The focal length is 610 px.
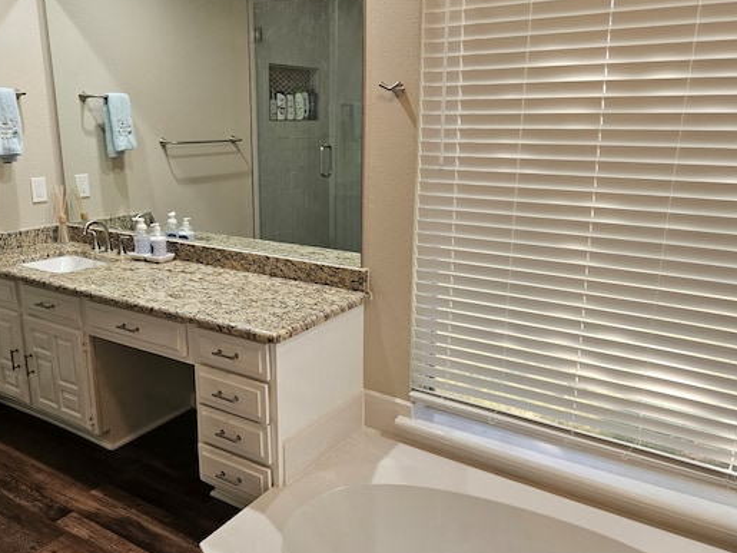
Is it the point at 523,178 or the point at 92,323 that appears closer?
the point at 523,178

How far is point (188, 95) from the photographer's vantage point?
109 inches

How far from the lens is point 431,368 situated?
2262 mm

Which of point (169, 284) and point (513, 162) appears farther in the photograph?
point (169, 284)

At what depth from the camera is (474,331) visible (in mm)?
2130

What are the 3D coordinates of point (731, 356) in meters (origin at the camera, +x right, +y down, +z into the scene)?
(1.00, 0.22, 1.71)

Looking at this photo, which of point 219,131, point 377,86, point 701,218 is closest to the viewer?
point 701,218

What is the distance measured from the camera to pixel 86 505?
2.26m

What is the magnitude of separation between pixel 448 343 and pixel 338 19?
4.04ft

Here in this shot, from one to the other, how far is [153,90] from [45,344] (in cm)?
127

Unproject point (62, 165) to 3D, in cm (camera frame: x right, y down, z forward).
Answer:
(-161, -58, 313)

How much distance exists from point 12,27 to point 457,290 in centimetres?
247

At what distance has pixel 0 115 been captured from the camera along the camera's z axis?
2751 millimetres

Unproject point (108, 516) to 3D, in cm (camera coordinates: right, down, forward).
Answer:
(-95, 87, 220)

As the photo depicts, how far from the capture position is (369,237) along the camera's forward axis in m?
2.24

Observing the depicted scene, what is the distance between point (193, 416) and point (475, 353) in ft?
5.14

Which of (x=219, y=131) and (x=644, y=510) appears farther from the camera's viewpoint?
(x=219, y=131)

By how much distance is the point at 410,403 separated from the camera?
231 centimetres

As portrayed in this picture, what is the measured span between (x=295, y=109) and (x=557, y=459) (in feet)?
5.28

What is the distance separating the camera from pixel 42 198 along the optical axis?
3.08m

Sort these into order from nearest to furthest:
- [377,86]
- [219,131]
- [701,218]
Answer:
[701,218] → [377,86] → [219,131]

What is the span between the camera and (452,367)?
7.25 feet

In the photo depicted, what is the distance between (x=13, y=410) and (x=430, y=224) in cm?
231
